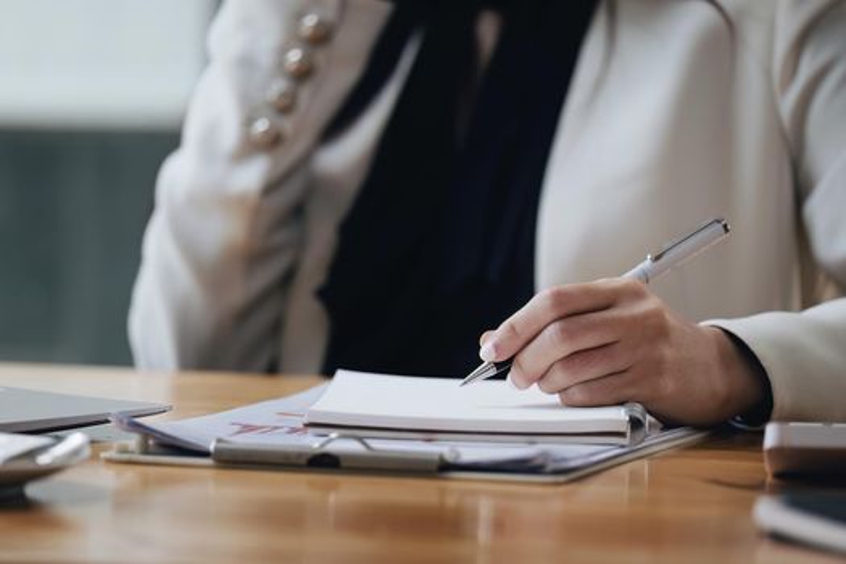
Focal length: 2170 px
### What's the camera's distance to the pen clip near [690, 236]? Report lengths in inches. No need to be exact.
40 inches

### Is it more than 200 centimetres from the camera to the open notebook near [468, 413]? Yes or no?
no

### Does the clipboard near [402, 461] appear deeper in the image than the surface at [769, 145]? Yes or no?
no

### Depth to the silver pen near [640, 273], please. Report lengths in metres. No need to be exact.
1.02 metres

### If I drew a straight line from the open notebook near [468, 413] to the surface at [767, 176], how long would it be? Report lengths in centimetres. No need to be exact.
47 centimetres

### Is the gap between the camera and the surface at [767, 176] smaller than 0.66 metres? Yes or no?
no

